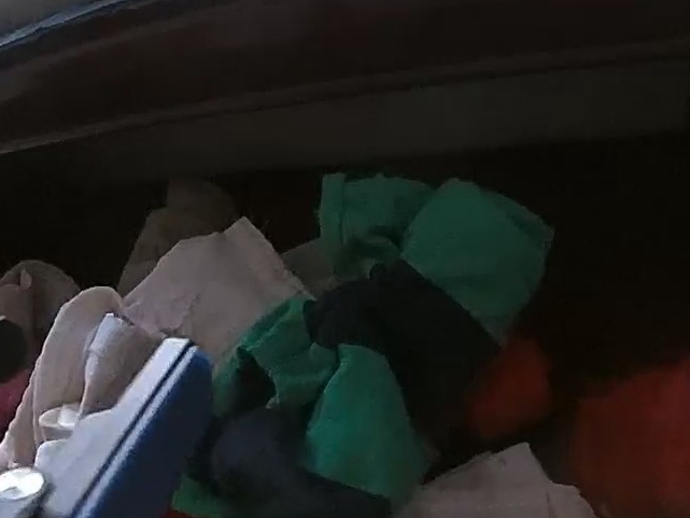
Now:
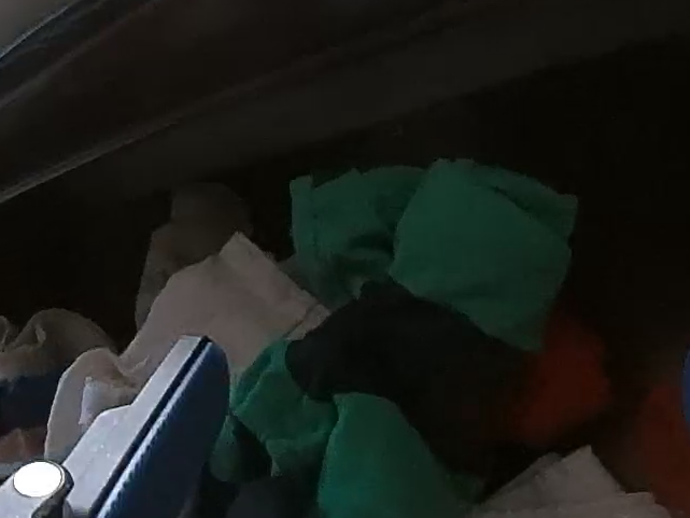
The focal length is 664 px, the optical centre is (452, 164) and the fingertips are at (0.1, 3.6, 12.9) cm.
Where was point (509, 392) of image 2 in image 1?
[472, 381]
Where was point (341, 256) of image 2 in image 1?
[359, 240]
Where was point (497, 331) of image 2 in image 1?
[481, 316]
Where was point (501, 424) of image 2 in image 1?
[460, 407]
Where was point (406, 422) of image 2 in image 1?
[394, 380]
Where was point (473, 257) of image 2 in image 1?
[473, 253]
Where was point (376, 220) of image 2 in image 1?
[392, 216]
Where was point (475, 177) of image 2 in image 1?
[481, 193]
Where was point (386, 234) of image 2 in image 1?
[398, 229]
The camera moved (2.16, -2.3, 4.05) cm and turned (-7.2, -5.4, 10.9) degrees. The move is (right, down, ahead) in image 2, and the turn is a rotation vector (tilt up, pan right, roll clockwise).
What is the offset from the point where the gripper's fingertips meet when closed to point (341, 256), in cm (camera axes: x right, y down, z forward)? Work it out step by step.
Match in image 1: (359, 240)
Lens distortion: small
With the camera's turn undone = (359, 240) rotated by (7.2, 5.4, -10.9) degrees = (430, 166)
Parallax in y = 166 - 256 = -90 px
Pixels from centre = 166 - 164 = 2 px
Depth = (focal length · move down - pixels from centre · move ahead) / parallax = (664 · (-2.3) - 2 · 4.05) / (-90) = (-1527.2 - 8.1) / (-90) = -1535.3 / (-90) = 17.1 cm
Right of the camera = (x - centre x) · depth / focal length = (341 - 452) · 17.1 / 664 = -2.9 cm
Down from the camera = (y - centre y) · depth / focal length = (256 - 164) · 17.1 / 664 = 2.4 cm
Offset = (right, down, depth) - fingertips = (-2.9, 2.4, 17.1) - (0.1, 3.6, 12.9) = (-3.0, -1.2, 4.2) cm
Would closing now pinch that exact spot? no
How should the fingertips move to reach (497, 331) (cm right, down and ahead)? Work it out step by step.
Match in image 1: (481, 316)
Lens distortion: small
With the camera's turn undone = (481, 316) rotated by (7.2, 5.4, -10.9) degrees = (563, 218)
Parallax in y = 218 - 331 = -113 px
Pixels from centre = 218 - 164 = 54 px
Depth = (focal length · move down - pixels from centre · move ahead) / parallax = (664 · (-2.3) - 54 · 4.05) / (-113) = (-1527.2 - 218.7) / (-113) = -1745.9 / (-113) = 15.5 cm
Right of the camera = (x - centre x) · depth / focal length = (497 - 452) · 15.5 / 664 = 1.1 cm
Down from the camera = (y - centre y) · depth / focal length = (331 - 164) · 15.5 / 664 = 3.9 cm
Offset = (right, down, depth) - fingertips = (1.1, 3.9, 15.5) - (0.1, 3.6, 12.9) = (1.0, 0.3, 2.6) cm
Would closing now pinch that exact spot? no
